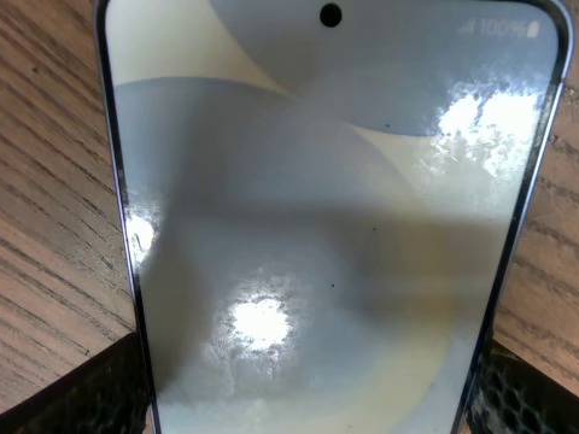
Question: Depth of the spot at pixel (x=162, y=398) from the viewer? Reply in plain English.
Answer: The distance between the camera and the spot at pixel (x=162, y=398) comes out to 99 mm.

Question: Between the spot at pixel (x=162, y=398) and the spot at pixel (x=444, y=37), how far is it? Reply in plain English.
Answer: In the real scene, the spot at pixel (x=444, y=37) and the spot at pixel (x=162, y=398) are separated by 101 mm, point to point.

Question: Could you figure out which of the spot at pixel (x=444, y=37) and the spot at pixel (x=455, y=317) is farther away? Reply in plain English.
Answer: Out of the spot at pixel (x=444, y=37) and the spot at pixel (x=455, y=317), the one further from the camera is the spot at pixel (x=455, y=317).

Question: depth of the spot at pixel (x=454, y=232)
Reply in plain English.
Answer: From the viewpoint of this photo, the spot at pixel (x=454, y=232) is 79 mm away.

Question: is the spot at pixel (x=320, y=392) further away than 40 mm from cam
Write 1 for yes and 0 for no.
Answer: 1

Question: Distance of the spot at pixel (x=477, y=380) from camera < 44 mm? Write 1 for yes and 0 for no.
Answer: 0

